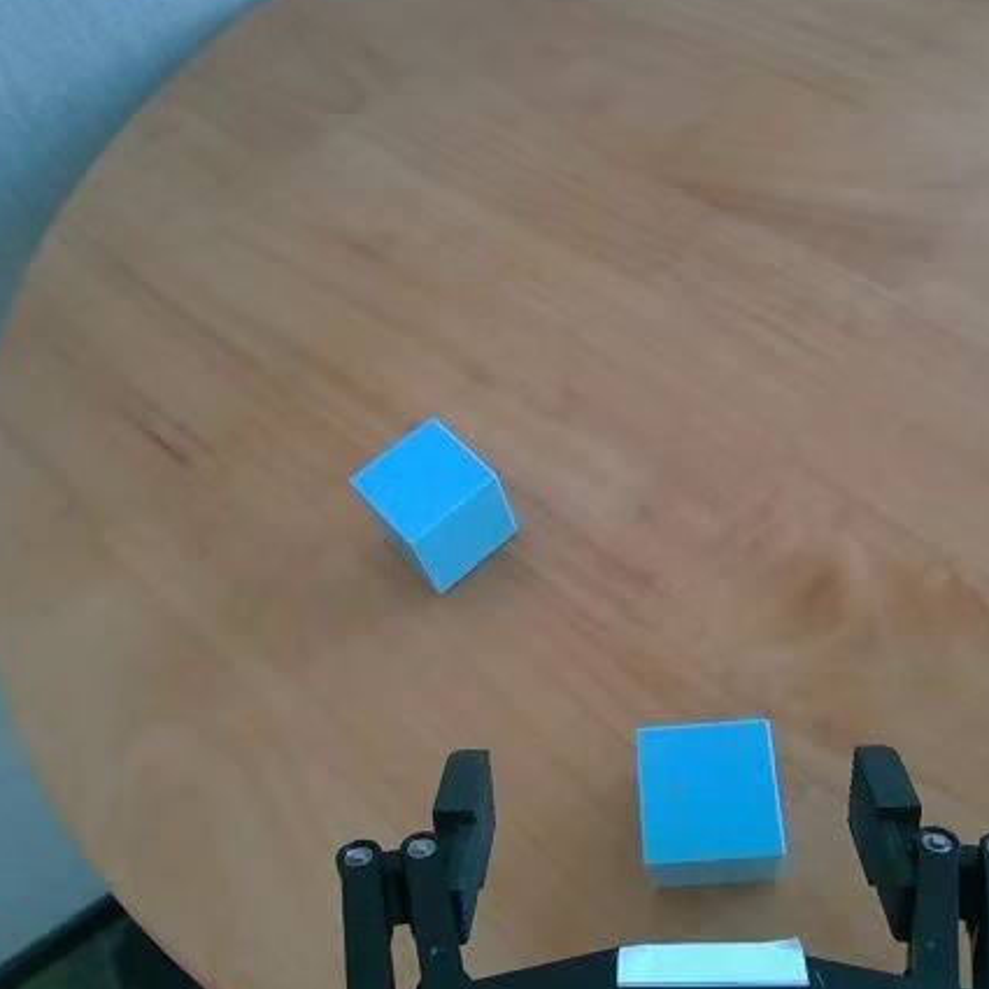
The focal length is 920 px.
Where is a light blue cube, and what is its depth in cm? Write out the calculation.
Position in the image: (431, 489)
Edge pixels: (395, 443), (483, 560)
Size in the image = sqrt((483 - 395)^2 + (560 - 443)^2) = 146 px
Real size: about 4.2 cm
Distance from the camera = focal length * real size / size in the image = 920 * 4.2 / 146 = 26.5 cm
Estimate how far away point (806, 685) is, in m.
0.239
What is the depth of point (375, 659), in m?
0.258
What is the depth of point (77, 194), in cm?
38.4
